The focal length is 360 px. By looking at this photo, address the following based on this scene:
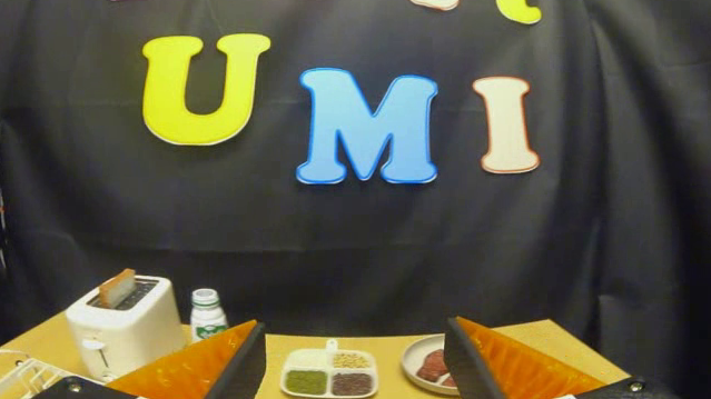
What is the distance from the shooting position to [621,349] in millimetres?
751

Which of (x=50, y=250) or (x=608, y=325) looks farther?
(x=608, y=325)

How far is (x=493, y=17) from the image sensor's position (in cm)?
95.8

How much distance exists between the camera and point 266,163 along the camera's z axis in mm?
820

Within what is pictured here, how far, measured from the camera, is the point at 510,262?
0.905m

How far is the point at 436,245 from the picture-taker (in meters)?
0.893

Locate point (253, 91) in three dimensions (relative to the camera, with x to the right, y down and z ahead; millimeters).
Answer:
(-246, -294, 813)

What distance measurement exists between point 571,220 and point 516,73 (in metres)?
0.525

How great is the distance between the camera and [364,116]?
2.853ft

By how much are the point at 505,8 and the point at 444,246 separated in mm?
897

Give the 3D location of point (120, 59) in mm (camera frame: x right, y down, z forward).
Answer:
(-610, -406, 732)

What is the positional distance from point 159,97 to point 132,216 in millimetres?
333

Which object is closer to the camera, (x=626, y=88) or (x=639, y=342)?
(x=639, y=342)

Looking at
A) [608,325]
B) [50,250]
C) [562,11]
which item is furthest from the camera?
[562,11]

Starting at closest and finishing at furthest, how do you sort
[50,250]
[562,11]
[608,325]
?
[50,250] → [608,325] → [562,11]

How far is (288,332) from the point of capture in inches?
32.52

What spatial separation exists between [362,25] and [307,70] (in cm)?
22.1

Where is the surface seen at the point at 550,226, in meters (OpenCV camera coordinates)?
(0.541, 0.090, 0.912)

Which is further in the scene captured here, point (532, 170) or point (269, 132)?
point (532, 170)

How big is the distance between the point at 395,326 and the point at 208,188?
0.598 metres

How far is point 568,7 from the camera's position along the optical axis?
0.986 meters

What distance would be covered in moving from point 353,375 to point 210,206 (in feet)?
1.705

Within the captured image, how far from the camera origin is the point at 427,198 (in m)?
0.894
